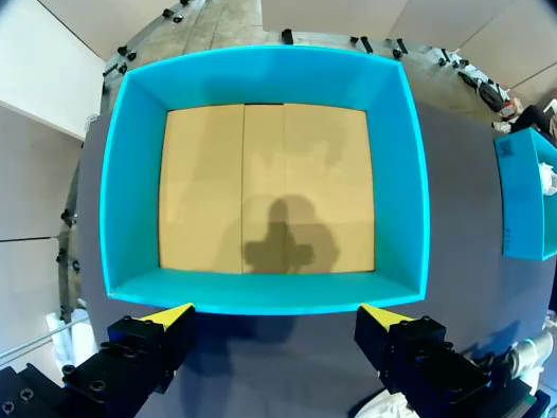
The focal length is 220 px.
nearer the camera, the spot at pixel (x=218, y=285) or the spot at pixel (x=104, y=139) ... The spot at pixel (x=218, y=285)
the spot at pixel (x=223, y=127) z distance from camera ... 35 cm
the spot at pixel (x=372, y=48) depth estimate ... 119 cm
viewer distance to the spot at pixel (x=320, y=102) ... 34 cm
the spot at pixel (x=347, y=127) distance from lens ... 35 cm
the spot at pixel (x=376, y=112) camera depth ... 31 cm
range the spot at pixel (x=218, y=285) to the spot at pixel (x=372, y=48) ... 172 cm
